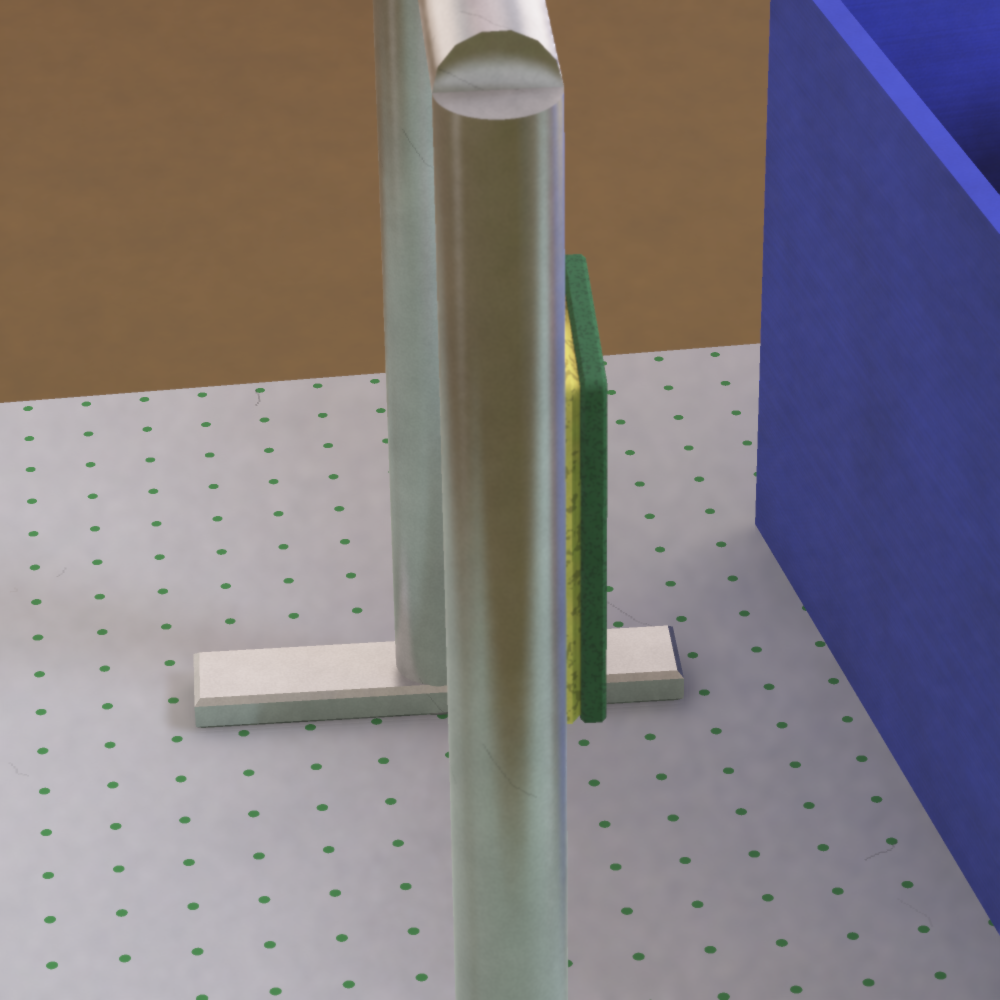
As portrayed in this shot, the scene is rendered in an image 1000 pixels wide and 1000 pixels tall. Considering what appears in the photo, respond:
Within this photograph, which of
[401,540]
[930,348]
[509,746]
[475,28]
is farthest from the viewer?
[401,540]

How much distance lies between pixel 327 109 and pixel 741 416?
6.736 feet

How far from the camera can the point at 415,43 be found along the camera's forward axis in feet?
3.473

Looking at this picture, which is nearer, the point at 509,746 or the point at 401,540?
the point at 509,746

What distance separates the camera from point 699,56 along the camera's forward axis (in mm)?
3440

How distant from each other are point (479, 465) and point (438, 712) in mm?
418

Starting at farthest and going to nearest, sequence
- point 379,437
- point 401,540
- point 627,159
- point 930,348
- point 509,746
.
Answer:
1. point 627,159
2. point 379,437
3. point 401,540
4. point 930,348
5. point 509,746

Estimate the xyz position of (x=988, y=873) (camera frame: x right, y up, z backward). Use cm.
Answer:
(14.7, -11.2, -109.1)

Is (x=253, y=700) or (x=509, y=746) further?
(x=253, y=700)

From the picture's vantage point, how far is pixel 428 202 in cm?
108.7

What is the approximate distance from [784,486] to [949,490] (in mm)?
170

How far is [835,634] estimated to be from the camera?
1.208m

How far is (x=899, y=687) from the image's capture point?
1.149m

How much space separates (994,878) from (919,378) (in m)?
0.151

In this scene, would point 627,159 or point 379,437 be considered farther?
point 627,159

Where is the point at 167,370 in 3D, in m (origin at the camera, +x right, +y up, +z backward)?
(-0.271, 0.106, -2.957)

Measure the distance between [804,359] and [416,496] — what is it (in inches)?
5.69

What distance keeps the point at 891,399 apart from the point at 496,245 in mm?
388

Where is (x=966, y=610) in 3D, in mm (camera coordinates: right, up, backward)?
(138, -33, -1075)

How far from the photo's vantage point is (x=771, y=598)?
48.94 inches

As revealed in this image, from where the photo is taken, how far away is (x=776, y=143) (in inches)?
46.88

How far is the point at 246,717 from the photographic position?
1.181m

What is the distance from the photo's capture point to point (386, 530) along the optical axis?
1.282 metres
